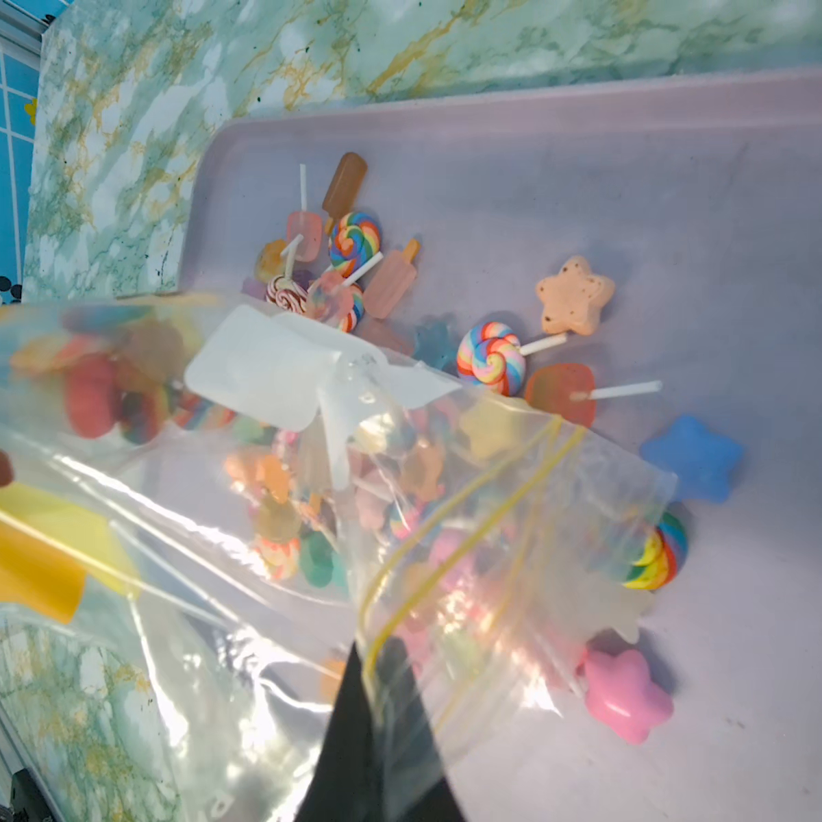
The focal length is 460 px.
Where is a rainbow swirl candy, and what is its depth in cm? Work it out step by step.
Pixel: (489, 364)
Endpoints: (460, 343), (525, 367)
Apparent size = sqrt((525 - 460)^2 + (367 - 343)^2) = 69 px
Real size: about 2.5 cm
Depth = focal length * real size / apparent size = 460 * 2.5 / 69 = 16.7 cm
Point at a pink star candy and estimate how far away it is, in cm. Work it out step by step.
Pixel: (631, 703)
Endpoints: (591, 713), (649, 674)
Apparent size = sqrt((649 - 591)^2 + (713 - 674)^2) = 70 px
Real size: about 2.1 cm
Depth = focal length * real size / apparent size = 460 * 2.1 / 70 = 13.8 cm
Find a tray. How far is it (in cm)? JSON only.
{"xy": [781, 207], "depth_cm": 12.6}
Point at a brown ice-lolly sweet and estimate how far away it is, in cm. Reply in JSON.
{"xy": [338, 203], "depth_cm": 22.2}
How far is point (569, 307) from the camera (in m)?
0.151
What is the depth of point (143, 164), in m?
0.358
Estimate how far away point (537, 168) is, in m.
0.168
